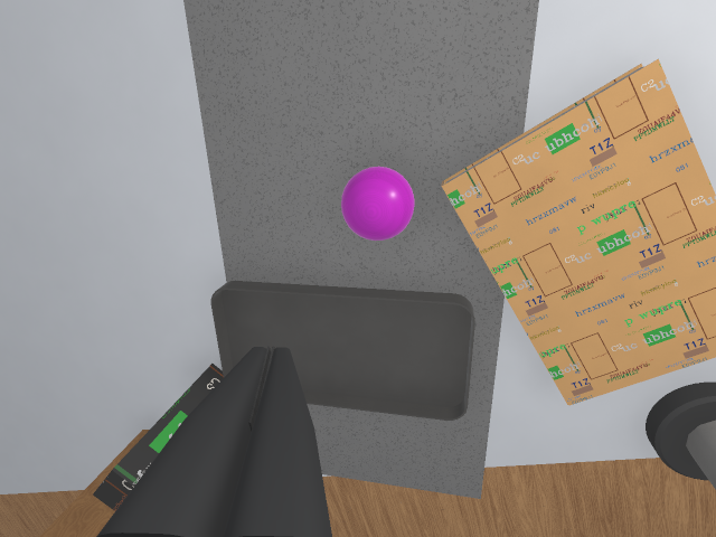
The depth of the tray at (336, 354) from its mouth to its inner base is 0.7 in.
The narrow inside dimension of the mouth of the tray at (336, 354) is 4.8 in.
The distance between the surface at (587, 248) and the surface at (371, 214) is 6.4 in.
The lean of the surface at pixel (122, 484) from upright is 89 deg.
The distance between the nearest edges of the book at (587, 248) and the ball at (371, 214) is 0.9 in.
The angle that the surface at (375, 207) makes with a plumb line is 81 deg.
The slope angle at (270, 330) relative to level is 0 deg.
